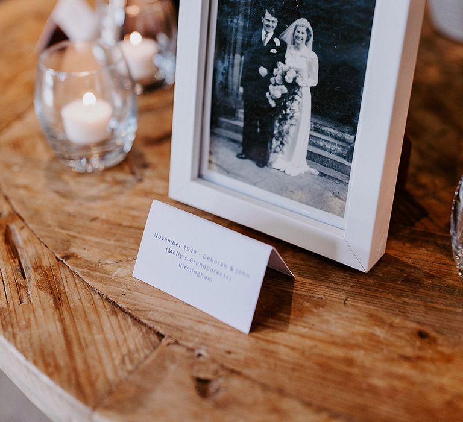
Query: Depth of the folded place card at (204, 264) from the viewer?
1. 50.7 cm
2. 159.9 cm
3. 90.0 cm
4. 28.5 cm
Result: 1
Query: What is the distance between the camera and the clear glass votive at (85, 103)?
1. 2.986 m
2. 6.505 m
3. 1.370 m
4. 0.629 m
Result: 4
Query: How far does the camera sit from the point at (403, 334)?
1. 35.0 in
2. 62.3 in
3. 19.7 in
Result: 3
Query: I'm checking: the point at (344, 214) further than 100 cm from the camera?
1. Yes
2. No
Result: 2
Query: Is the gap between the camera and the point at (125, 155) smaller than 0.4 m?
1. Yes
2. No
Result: 2
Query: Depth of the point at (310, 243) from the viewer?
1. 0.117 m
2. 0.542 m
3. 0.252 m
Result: 2
